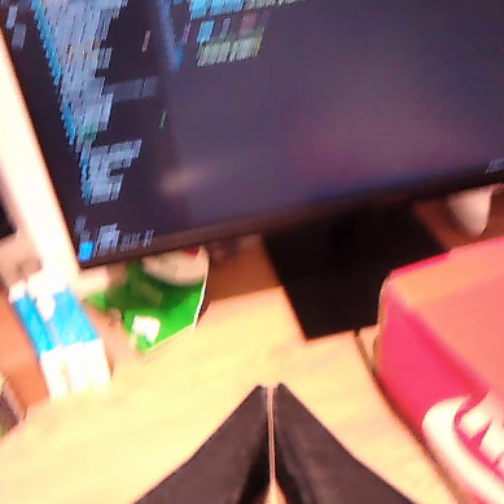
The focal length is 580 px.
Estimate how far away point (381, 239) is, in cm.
63.0
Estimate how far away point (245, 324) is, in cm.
55.0
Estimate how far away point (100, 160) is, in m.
0.377
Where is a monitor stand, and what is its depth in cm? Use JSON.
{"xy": [334, 263], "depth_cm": 60.3}
